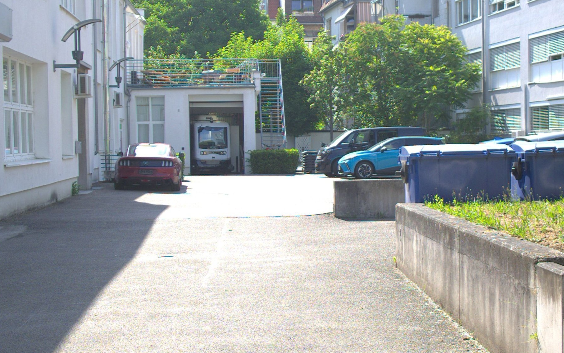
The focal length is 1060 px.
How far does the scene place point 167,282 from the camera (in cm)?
1155

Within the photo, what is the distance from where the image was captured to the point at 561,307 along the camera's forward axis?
19.3 feet

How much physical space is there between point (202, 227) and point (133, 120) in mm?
29495

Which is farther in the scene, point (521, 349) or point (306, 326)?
point (306, 326)

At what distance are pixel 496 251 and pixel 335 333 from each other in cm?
168

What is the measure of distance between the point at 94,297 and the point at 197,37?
6515cm

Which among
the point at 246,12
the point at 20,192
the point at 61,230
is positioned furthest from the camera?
the point at 246,12

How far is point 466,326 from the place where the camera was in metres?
8.42

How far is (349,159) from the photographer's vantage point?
39557mm

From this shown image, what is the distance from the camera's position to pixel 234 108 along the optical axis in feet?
174

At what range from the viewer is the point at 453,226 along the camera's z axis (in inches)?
366

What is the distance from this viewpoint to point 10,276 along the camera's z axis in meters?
12.3

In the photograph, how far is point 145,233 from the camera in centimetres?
1728

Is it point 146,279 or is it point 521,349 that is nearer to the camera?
point 521,349

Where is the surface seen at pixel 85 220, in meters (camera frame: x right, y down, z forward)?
(-3.56, 0.79, 19.26)

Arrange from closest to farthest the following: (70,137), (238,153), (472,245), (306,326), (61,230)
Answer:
(472,245)
(306,326)
(61,230)
(70,137)
(238,153)

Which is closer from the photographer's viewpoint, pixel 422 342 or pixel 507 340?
pixel 507 340

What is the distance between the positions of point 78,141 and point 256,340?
64.7ft

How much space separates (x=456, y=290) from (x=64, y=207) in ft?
51.8

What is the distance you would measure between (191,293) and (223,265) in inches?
96.4

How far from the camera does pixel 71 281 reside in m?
11.8

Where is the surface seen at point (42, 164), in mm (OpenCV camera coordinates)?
(-4831, -235, 21402)

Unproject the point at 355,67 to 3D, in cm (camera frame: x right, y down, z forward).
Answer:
(371, -547, 5383)
